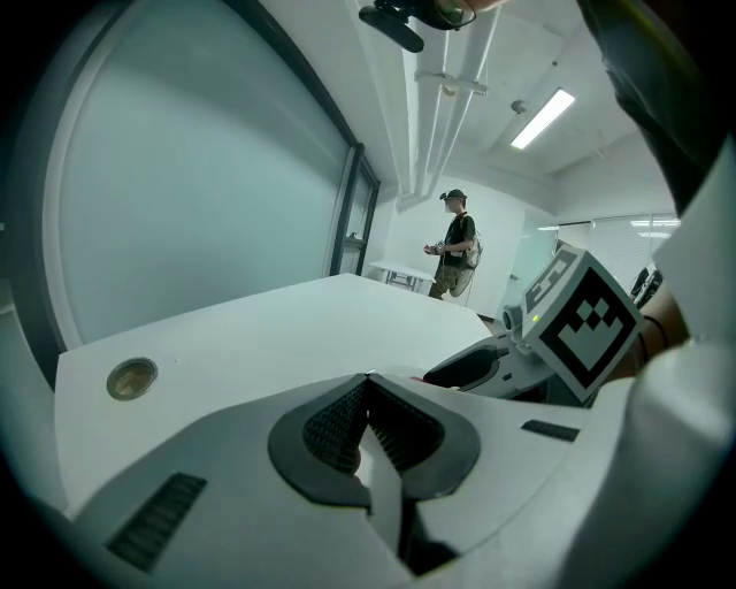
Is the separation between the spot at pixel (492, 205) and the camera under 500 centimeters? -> yes
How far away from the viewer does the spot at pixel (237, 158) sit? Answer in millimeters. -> 470 millimeters or so.
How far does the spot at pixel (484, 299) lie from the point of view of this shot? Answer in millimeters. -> It's about 2966 millimeters away.
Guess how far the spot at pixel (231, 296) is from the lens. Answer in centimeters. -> 67.5 centimeters.
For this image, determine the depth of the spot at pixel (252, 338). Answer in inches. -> The camera is 9.0 inches from the spot at pixel (252, 338).
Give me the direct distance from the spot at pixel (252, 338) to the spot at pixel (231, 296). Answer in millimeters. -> Approximately 631 millimeters.
